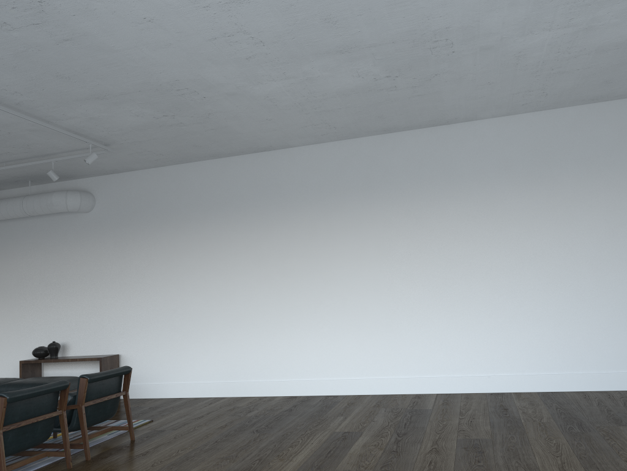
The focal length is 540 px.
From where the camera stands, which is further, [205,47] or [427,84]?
[427,84]

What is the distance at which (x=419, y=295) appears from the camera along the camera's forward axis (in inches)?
260

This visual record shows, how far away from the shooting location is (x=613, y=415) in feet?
15.9

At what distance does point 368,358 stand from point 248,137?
10.2 ft

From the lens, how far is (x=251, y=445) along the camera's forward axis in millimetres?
4653

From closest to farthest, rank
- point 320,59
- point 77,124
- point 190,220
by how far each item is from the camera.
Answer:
1. point 320,59
2. point 77,124
3. point 190,220

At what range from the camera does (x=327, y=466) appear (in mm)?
3936

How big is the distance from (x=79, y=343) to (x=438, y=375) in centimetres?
508

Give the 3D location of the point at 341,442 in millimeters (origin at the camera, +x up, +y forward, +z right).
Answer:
(-1735, 4558, 234)

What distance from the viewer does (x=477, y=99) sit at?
5.88m

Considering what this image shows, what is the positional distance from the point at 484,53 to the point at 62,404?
4.60 m

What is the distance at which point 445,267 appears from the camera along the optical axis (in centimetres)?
654

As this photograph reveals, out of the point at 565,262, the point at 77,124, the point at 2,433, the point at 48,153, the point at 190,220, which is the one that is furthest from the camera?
the point at 190,220

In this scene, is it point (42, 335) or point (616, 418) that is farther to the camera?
point (42, 335)

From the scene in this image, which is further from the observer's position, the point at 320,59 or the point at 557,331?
the point at 557,331

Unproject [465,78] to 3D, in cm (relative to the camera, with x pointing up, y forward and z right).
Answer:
(152, 527, 148)

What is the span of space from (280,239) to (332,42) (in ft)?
10.9

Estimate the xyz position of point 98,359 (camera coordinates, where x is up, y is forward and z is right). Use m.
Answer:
(-1.66, 7.29, -2.89)

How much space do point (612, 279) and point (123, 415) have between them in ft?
19.0

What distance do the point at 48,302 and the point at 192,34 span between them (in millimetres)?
5659

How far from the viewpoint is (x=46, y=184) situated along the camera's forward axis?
328 inches

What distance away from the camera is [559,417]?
4.92m

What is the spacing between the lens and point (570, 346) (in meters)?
6.09
